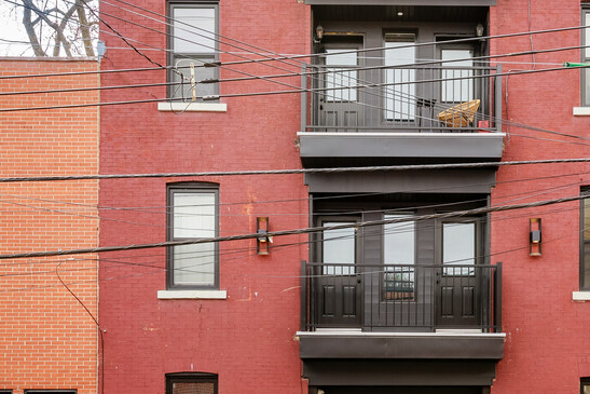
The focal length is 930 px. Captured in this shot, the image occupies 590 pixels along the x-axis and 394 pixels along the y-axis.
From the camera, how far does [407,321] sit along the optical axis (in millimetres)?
15191

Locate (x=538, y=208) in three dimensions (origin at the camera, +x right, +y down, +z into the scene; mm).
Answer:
(4075, 191, 15221)

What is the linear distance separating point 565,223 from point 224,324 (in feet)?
19.6

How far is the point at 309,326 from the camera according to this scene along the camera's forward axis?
1506cm

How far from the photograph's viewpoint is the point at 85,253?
14604 mm

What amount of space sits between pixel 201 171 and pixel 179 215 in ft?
2.77

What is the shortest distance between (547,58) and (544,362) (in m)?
5.15

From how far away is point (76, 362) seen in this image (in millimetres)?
15756

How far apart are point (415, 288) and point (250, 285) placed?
2.77 metres

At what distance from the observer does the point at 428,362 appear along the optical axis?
1495cm

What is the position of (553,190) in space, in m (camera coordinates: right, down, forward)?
(4.37, -0.12, 15.35)

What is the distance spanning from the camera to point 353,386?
15629 millimetres

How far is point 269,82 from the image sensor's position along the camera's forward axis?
52.4 ft

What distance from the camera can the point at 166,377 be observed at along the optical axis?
51.5 ft

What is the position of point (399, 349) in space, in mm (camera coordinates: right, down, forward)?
(1675, 2442, 14719)

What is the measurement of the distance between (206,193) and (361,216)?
267 cm

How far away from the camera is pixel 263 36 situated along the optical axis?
52.6ft

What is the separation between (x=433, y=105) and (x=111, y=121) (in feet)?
17.8
